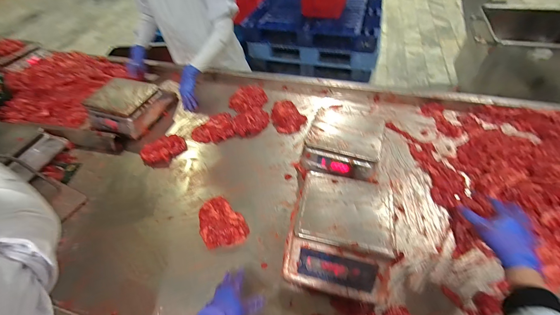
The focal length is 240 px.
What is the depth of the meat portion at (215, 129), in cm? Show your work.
Endpoints: (191, 137), (232, 122)
Physical size ≈ 16.8 cm
Size in the image = √((232 - 191)² + (137 - 122)²) = 44 px
Distance = focal length × physical size / size in the image = 240 × 16.8 / 44 = 91.6 cm
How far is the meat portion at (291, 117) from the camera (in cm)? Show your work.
Endpoints: (270, 117), (306, 117)
Physical size ≈ 14.1 cm
Size in the image = 306 - 270 = 36 px
Distance = focal length × physical size / size in the image = 240 × 14.1 / 36 = 94.0 cm
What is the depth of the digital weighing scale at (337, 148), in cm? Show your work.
Endpoints: (305, 136), (381, 150)
Physical size ≈ 24.9 cm
Size in the image = √((381 - 305)² + (150 - 136)²) = 77 px
Distance = focal length × physical size / size in the image = 240 × 24.9 / 77 = 77.6 cm
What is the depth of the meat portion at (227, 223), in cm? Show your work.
Endpoints: (221, 196), (221, 247)
Physical size ≈ 14.1 cm
Size in the image = 247 - 196 = 51 px
Distance = focal length × physical size / size in the image = 240 × 14.1 / 51 = 66.4 cm
